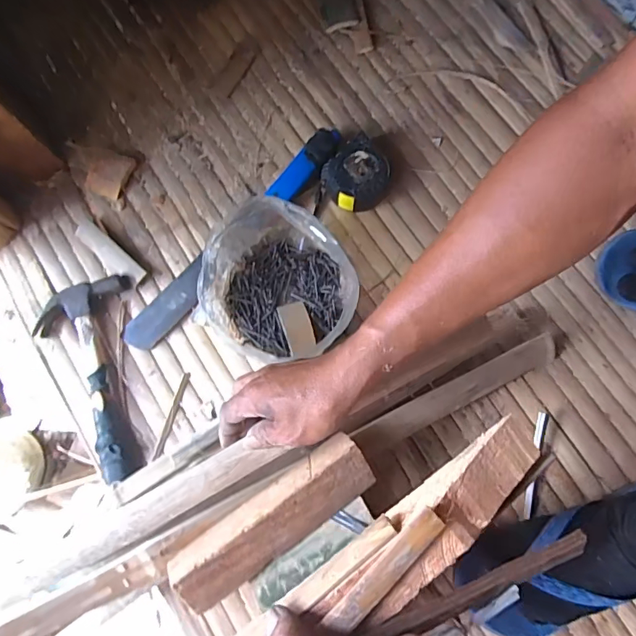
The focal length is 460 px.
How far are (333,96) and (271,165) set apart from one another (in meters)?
0.135

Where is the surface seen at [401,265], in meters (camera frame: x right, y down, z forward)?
(0.104, -0.065, 0.580)

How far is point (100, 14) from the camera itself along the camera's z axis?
689mm

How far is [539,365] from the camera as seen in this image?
1.780 ft

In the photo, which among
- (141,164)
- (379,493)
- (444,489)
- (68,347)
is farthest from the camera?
(141,164)

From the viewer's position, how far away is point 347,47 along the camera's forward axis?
0.654 metres

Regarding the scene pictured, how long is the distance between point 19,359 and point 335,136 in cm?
74.8

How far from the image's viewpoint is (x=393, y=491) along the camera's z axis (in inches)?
20.37

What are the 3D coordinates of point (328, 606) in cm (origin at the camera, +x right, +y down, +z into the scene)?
(0.8, 20.8, 33.5)

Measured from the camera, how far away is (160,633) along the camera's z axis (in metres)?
0.787

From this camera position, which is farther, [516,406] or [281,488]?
[516,406]

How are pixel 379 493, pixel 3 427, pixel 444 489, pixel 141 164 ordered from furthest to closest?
pixel 3 427, pixel 141 164, pixel 379 493, pixel 444 489

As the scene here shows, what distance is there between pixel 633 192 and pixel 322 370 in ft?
0.745

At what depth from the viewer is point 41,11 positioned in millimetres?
699

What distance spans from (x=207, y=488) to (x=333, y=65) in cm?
57.6

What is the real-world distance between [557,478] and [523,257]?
33.7 cm

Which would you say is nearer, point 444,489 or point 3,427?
point 444,489

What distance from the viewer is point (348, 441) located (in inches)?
17.29

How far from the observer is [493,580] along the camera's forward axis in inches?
14.70

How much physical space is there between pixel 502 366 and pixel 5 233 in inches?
25.03

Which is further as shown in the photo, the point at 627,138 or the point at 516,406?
the point at 516,406

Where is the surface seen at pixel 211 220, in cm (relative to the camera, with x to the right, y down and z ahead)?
(-13.8, -12.6, 59.9)

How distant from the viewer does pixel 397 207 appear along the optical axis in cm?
59.5
